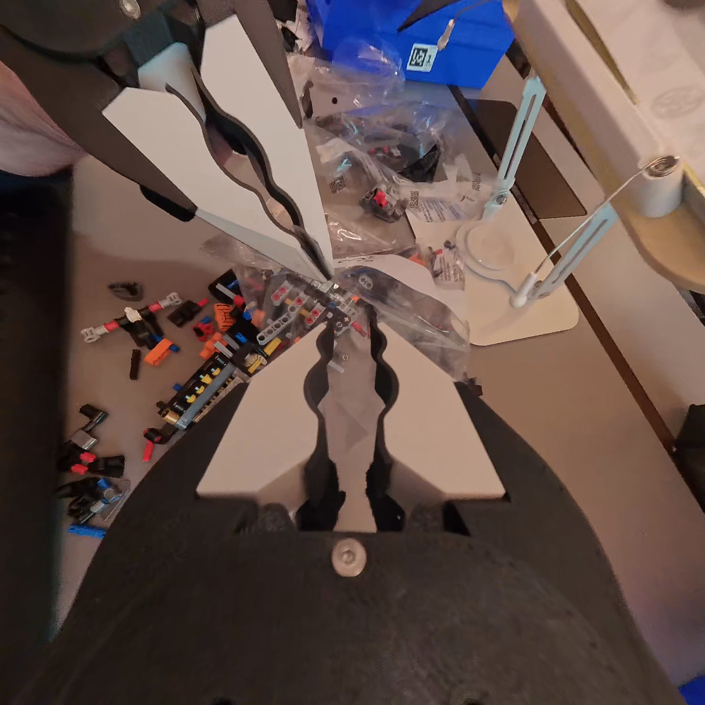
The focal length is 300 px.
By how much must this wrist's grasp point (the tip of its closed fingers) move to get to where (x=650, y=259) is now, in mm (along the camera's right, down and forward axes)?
(163, -36, 9)

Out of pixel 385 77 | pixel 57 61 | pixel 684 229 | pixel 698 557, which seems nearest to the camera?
pixel 57 61

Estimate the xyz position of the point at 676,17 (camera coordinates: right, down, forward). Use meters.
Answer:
(0.174, -0.180, 0.159)

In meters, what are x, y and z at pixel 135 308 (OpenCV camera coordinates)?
(-0.183, -0.037, 0.249)

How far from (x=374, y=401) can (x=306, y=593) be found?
0.709 ft

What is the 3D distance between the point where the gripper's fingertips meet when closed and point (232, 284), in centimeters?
16.6

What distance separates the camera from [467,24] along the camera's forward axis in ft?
1.341

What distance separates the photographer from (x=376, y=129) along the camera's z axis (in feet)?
1.165

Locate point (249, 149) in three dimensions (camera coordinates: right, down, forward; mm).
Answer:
(-47, -93, 135)

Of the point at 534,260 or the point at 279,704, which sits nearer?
the point at 279,704

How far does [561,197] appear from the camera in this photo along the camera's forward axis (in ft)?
1.411

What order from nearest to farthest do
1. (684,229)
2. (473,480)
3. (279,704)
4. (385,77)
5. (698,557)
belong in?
(279,704), (473,480), (684,229), (698,557), (385,77)

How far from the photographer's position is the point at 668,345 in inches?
13.98

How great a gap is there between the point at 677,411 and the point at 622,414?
0.075m

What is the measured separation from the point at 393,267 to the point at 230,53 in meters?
0.140

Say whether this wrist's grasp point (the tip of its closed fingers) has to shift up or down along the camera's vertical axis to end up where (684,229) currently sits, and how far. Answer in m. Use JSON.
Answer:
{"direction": "up", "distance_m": 0.049}

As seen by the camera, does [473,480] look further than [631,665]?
Yes

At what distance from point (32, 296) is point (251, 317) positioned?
155 mm

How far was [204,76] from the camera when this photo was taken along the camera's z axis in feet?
0.371

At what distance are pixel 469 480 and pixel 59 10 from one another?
0.185 metres

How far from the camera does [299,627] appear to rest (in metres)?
0.042

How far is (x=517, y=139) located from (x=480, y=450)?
1.200ft

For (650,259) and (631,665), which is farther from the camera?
(650,259)

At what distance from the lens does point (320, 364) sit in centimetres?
10.2

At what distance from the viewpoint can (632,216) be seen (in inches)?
6.62

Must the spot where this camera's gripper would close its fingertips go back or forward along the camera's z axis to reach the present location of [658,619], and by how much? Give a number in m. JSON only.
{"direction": "forward", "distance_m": 0.082}

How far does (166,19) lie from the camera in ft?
0.353
